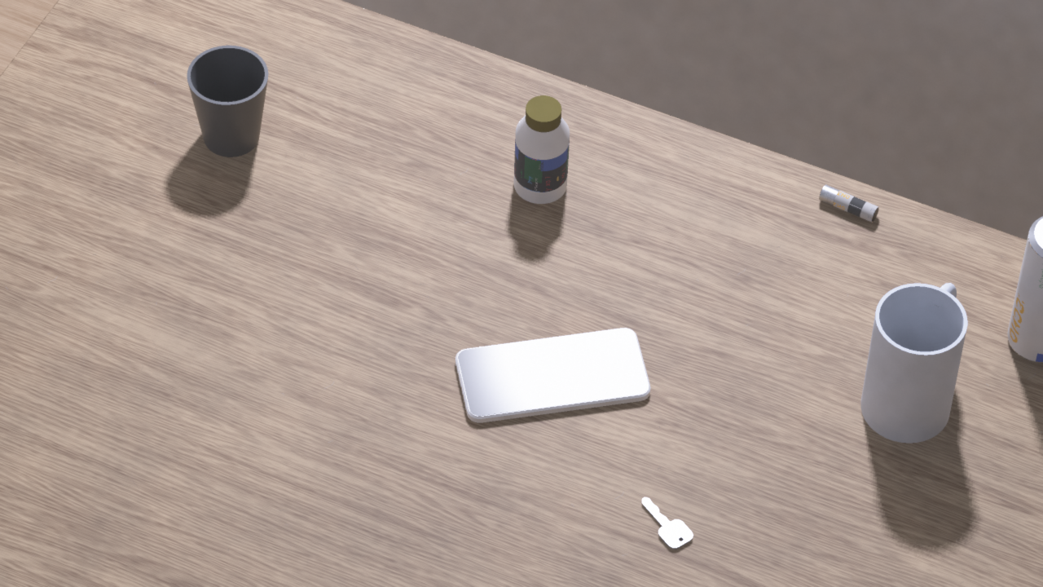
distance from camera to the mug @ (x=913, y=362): 266cm.
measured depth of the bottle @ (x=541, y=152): 284cm.
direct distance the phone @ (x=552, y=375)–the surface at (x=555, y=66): 83cm.
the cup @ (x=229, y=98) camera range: 293cm.
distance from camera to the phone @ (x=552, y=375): 277cm.
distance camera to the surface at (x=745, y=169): 292cm.
